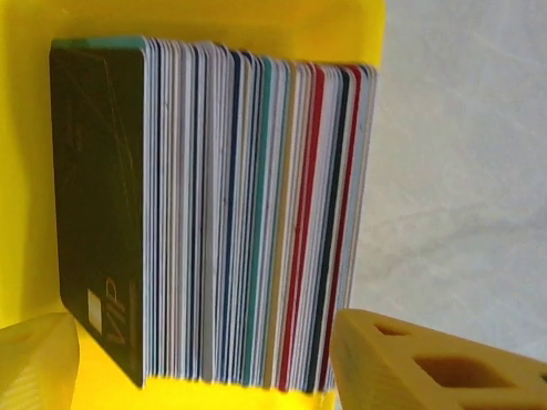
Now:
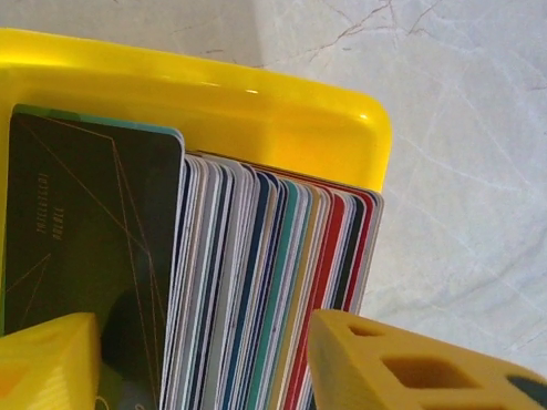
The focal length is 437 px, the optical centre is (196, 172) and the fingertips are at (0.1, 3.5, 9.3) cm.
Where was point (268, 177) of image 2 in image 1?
[241, 53]
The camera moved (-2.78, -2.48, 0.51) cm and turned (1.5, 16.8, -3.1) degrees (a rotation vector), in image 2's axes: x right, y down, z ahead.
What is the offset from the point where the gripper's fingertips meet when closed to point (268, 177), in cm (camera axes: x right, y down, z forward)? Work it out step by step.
Match in image 1: (241, 53)
Lens distortion: small
With the camera's turn undone = (241, 53) rotated by (-1.5, -16.8, 3.1) degrees = (118, 63)
Parallax in x = 118 - 268 = -150 px
Pixels from centre = 118 - 196 = -78 px
Depth = (focal length * move right - pixels from centre * move ahead) / parallax = (437 * (-2.78) - (-78) * 0.51) / (-150) = (-1214.86 - (-39.78)) / (-150) = -1175.08 / (-150) = 7.8 cm
Right of the camera = (x - centre x) * depth / focal length = (268 - 196) * 7.8 / 437 = 1.3 cm
Down from the camera = (y - centre y) * depth / focal length = (177 - 172) * 7.8 / 437 = 0.1 cm
From the fingertips = (right, down, depth) - fingertips = (1.3, 0.1, 7.8) - (0.1, 3.5, 9.3) = (1.2, -3.4, -1.5) cm
Between the fingers? no
